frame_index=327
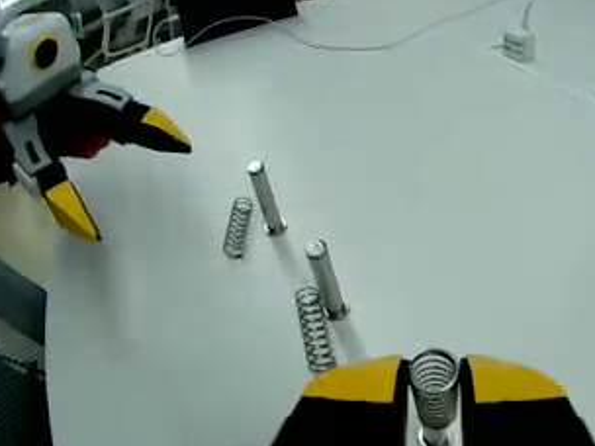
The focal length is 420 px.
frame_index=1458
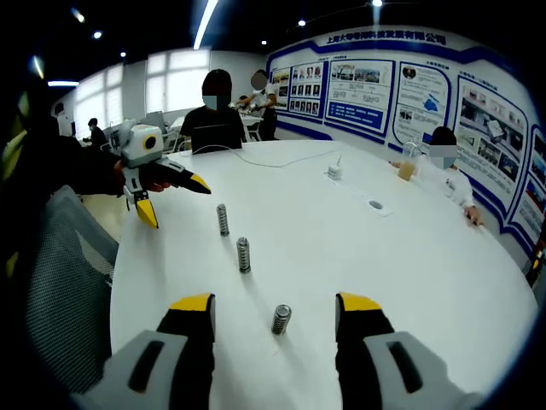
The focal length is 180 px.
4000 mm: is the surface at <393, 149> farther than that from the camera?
no
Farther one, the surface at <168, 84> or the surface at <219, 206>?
surface at <168, 84>
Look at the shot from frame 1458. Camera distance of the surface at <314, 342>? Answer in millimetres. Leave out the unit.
162
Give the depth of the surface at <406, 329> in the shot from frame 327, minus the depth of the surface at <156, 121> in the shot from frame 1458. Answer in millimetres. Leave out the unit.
-1657
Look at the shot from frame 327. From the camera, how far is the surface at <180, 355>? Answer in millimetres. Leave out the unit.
251
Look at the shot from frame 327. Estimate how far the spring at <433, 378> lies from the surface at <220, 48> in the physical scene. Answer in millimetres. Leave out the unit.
681
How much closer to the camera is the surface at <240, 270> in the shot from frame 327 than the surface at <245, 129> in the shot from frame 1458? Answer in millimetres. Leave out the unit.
1807
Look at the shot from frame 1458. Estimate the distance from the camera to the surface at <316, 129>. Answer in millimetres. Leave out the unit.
2934
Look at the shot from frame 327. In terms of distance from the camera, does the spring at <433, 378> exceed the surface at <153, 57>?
no
